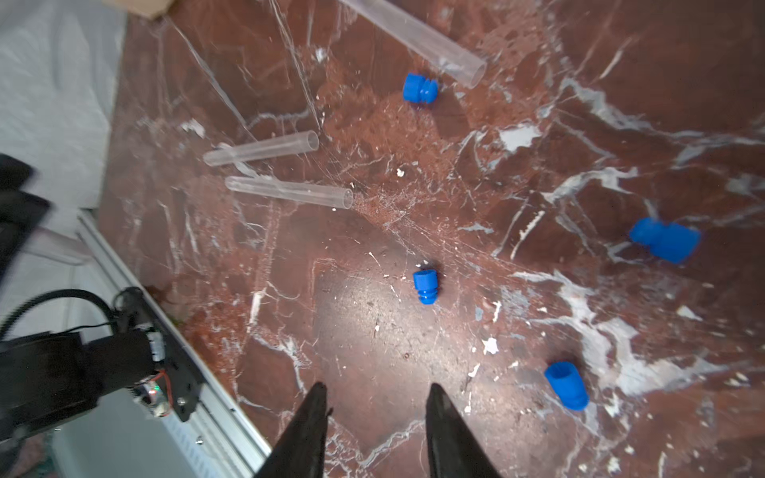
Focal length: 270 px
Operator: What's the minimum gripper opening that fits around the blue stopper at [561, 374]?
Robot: Approx. 0.6 inches
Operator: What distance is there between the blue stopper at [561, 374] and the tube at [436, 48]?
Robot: Approx. 8.0 inches
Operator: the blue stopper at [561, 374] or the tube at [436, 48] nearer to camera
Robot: The blue stopper
